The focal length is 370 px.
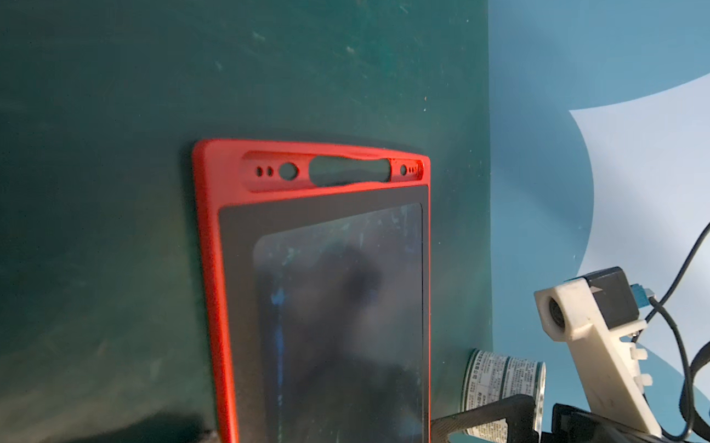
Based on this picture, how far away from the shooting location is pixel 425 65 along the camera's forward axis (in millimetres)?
196

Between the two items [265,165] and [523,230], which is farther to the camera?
[523,230]

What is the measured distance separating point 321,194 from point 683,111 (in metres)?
0.350

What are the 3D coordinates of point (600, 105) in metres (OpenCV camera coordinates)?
(0.227, -0.100, 0.311)

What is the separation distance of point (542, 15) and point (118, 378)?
1.202 feet

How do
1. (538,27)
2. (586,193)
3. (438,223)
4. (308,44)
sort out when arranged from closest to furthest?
(308,44) → (438,223) → (538,27) → (586,193)

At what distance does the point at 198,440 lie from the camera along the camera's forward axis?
0.090m

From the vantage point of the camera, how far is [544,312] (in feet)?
0.714

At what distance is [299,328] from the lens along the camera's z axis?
12.0cm

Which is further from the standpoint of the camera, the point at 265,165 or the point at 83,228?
the point at 265,165

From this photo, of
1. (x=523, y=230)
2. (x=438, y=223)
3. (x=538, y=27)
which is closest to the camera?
(x=438, y=223)

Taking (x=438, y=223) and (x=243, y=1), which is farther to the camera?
(x=438, y=223)

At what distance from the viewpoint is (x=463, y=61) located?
254 millimetres

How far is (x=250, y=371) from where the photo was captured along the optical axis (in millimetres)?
104

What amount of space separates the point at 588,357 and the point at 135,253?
0.729ft

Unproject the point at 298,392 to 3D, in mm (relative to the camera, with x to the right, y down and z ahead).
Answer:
(-17, 51, 121)

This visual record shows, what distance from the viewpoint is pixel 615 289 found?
19.2 cm

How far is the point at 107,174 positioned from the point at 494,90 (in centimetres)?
33.2

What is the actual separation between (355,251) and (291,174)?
43mm

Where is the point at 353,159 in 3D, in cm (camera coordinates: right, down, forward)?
(0.0, -2.2, 14.3)

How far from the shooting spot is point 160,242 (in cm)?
8.3

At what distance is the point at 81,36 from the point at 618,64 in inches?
14.63

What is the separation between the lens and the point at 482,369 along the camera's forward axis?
12.44 inches
